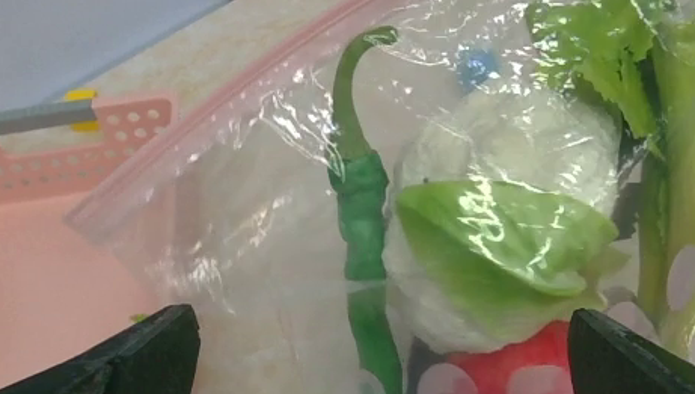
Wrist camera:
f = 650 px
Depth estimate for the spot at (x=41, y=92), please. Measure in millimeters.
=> around 657 mm
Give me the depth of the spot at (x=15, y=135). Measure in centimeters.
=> around 50.1 cm
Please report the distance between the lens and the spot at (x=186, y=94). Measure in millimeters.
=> around 618 mm
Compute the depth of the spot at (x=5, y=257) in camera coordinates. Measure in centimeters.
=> around 51.1 cm
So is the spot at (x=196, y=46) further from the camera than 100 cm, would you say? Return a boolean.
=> false
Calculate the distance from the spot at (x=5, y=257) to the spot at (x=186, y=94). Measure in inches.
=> around 8.3 in
